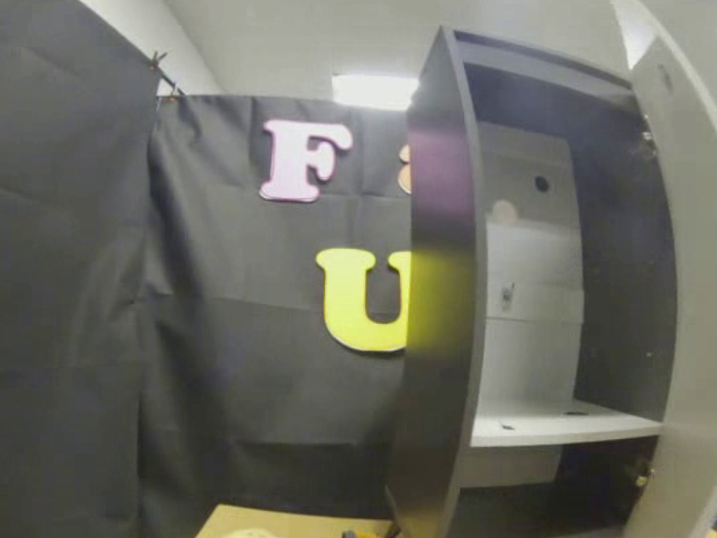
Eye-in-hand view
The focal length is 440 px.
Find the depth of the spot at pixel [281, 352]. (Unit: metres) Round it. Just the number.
1.04

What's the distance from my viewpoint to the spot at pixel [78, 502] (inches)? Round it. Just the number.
26

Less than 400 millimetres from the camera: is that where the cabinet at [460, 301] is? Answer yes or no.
No.

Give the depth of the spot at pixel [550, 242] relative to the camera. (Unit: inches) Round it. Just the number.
33

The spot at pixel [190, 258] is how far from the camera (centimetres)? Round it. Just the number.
108

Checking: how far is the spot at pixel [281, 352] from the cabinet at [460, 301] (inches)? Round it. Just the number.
24

